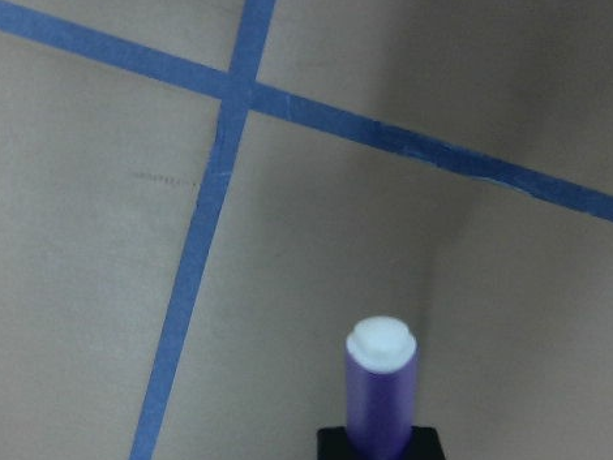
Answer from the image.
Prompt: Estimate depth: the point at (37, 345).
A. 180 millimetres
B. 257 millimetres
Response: B.

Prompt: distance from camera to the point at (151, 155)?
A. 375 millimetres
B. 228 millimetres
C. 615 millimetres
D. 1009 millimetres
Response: B.

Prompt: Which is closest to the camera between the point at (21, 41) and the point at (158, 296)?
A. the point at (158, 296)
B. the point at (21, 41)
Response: B.

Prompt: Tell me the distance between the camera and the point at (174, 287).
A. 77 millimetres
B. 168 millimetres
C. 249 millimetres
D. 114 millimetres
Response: C.

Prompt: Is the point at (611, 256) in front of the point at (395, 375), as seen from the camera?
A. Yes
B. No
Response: B.

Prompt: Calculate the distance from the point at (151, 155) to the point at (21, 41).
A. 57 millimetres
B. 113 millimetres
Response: A.

